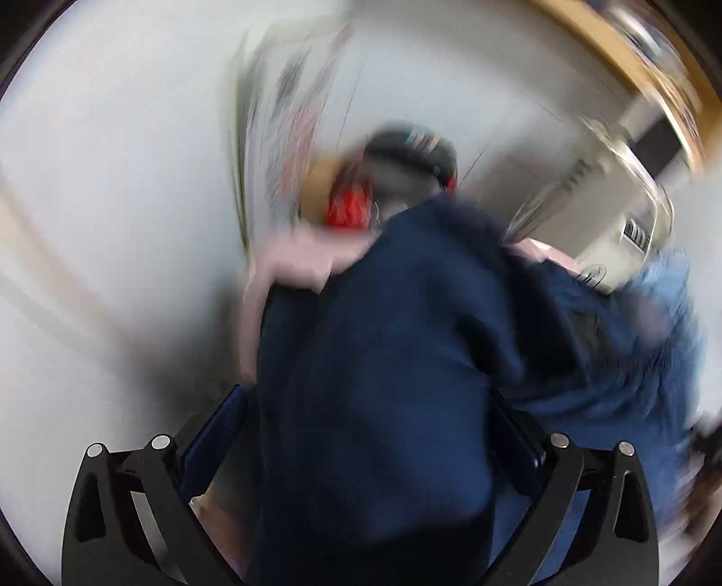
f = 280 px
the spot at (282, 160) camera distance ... 76.1 cm
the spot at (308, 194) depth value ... 114.0 cm
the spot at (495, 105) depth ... 80.1 cm
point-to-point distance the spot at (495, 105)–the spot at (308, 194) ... 89.1 cm
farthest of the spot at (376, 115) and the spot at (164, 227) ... the spot at (376, 115)
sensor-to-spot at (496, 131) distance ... 90.3 cm
